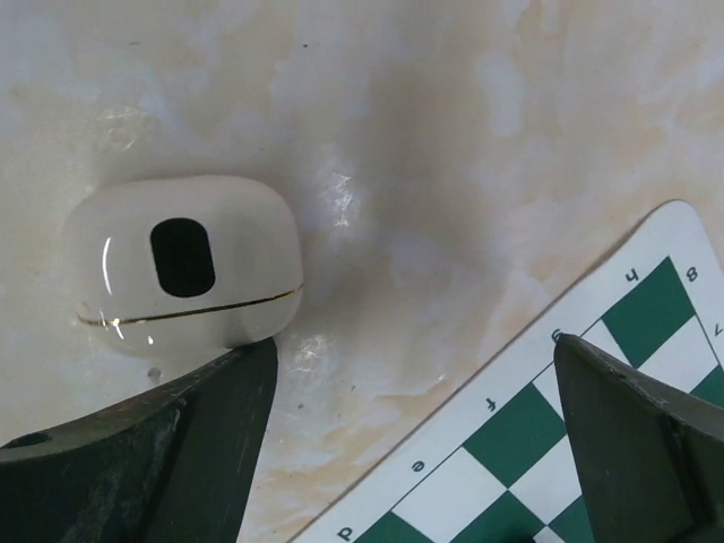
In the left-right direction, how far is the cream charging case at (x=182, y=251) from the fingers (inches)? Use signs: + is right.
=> -2.1
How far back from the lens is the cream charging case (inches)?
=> 4.5
